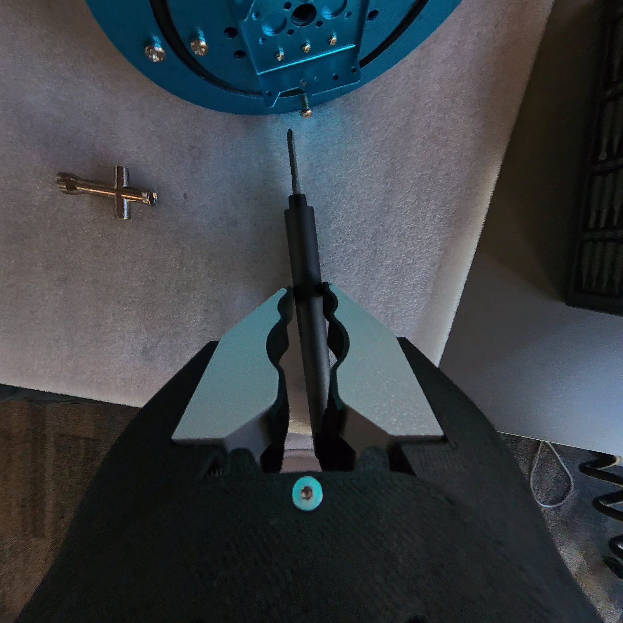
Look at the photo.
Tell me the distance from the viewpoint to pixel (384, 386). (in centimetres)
7.7 cm
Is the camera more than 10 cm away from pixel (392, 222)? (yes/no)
Yes
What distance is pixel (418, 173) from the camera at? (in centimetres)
14.9 cm
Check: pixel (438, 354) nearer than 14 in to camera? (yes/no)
Yes
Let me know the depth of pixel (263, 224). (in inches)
6.0 in
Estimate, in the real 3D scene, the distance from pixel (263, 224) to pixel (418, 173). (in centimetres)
9.3 cm
